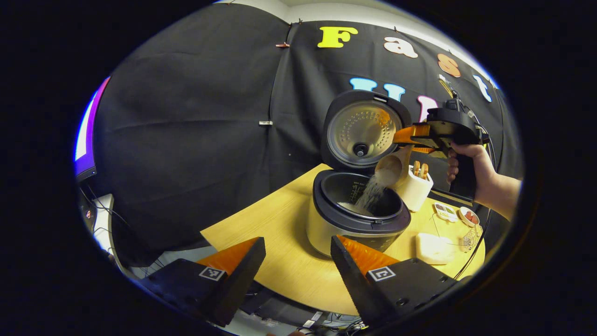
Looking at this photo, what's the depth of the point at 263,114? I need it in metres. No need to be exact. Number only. 0.89
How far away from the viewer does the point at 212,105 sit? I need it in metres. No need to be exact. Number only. 0.58
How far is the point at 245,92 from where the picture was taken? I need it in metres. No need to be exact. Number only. 0.71
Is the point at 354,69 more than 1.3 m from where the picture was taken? No
